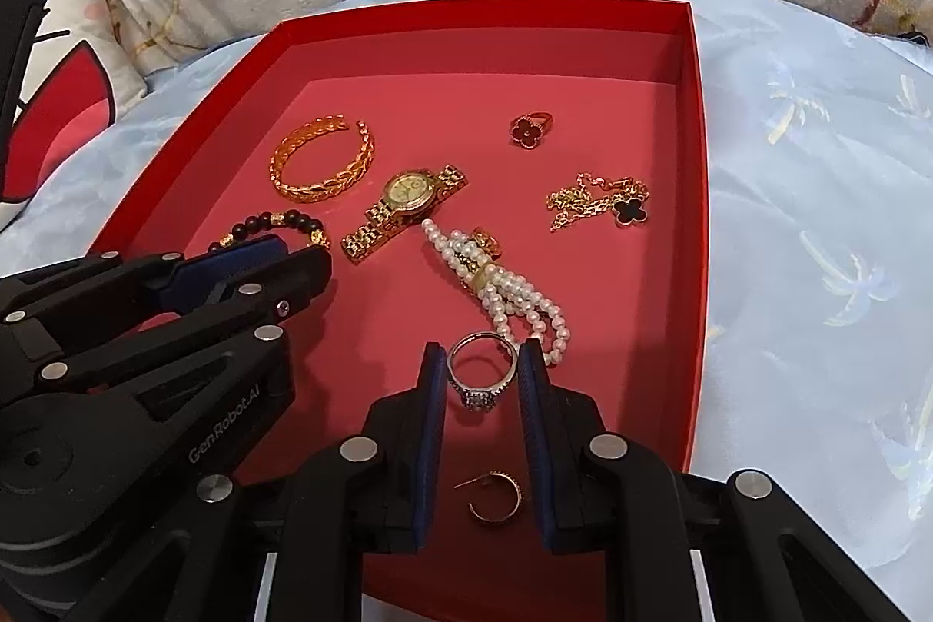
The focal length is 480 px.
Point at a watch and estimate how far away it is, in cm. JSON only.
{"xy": [410, 194], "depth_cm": 19.3}
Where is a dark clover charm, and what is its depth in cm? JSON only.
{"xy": [628, 211], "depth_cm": 17.9}
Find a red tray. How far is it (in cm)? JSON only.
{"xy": [440, 79], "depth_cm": 25.9}
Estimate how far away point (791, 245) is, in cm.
16.7
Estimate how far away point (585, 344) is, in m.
0.154
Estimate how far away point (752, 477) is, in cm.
6.6
